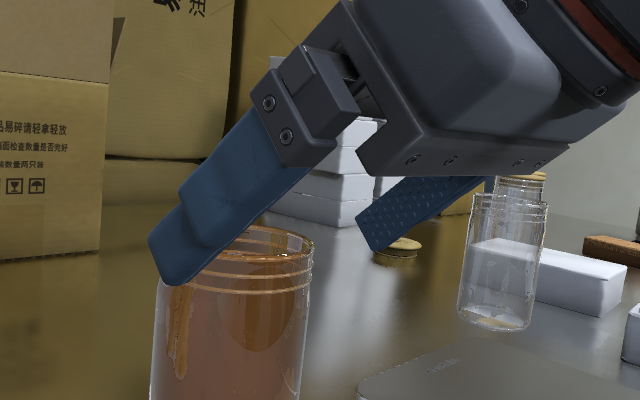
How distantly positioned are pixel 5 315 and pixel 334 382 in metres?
0.26

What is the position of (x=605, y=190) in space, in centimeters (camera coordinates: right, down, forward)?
(101.5, -3.4, 217.3)

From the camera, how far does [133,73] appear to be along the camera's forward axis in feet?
3.15

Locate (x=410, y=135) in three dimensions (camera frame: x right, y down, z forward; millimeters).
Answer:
(23, -16, 154)

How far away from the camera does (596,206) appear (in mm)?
2195

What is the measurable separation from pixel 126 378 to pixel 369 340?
20.0 cm

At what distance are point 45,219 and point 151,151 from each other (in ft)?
1.28

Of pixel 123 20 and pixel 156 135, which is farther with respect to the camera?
pixel 156 135

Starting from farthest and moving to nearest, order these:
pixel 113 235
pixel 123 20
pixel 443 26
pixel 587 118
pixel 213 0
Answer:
pixel 213 0 > pixel 113 235 > pixel 123 20 > pixel 587 118 > pixel 443 26

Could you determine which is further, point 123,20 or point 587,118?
point 123,20

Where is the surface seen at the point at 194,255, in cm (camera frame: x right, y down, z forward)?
(-4.0, 1.8, 19.5)

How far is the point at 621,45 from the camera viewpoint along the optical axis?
6.12 inches

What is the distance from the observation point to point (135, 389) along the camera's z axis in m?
0.38

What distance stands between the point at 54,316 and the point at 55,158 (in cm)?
20.9

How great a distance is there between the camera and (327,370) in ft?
1.43

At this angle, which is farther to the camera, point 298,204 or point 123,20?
point 298,204

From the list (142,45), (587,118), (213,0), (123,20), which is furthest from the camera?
(213,0)

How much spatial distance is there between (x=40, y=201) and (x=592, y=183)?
2.02 m

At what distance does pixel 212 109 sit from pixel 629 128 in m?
1.63

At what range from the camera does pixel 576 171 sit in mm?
2237

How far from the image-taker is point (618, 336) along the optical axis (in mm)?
587

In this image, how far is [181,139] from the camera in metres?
1.05

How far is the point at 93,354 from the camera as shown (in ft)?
1.38
